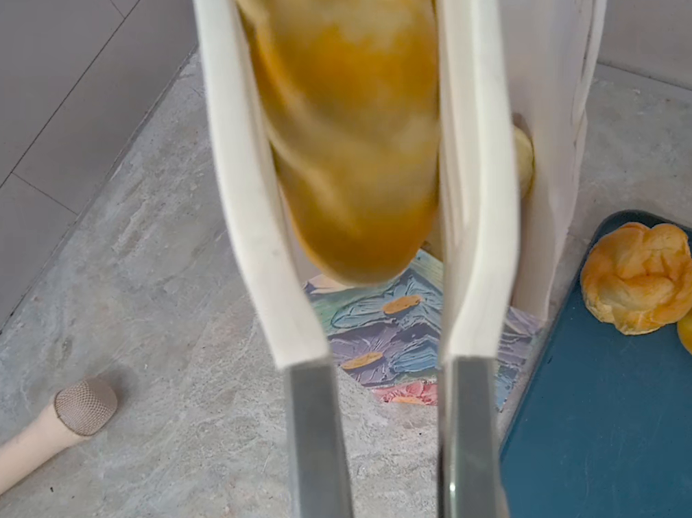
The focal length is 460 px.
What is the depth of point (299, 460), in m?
0.06
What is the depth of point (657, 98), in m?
0.47
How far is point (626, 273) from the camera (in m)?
0.37
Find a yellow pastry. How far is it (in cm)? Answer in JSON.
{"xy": [638, 275], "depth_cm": 36.6}
